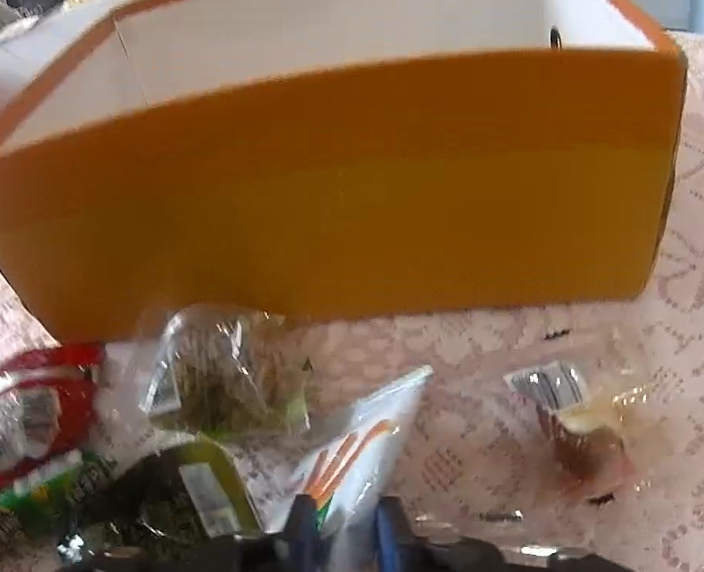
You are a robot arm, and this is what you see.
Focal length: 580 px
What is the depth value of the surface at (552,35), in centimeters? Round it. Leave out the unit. 33
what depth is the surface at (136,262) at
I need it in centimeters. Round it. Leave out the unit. 23
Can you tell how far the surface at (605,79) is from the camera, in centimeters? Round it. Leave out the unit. 17
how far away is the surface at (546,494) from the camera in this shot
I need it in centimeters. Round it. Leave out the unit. 18
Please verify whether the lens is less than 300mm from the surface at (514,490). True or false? true
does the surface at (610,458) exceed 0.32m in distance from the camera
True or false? false
